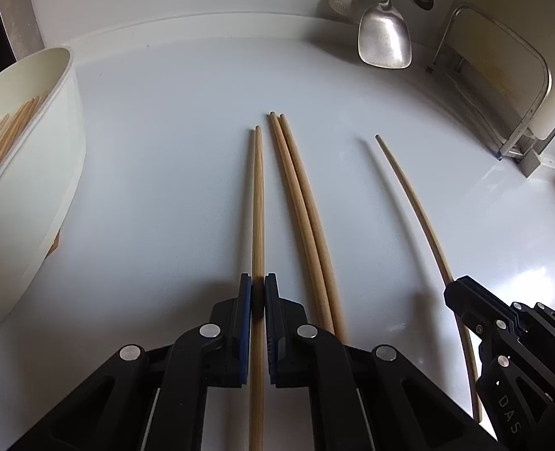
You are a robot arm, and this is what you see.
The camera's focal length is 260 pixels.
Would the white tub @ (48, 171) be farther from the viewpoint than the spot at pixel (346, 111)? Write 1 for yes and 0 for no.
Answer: 0
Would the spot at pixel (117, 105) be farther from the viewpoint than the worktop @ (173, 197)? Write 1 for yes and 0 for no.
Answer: 1
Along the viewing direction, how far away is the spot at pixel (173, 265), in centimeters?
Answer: About 13.6 centimeters.
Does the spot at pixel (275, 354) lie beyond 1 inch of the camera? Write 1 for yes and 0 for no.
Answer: 1
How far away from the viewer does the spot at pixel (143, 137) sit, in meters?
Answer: About 0.181 meters.
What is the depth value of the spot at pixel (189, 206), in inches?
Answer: About 6.1 inches.
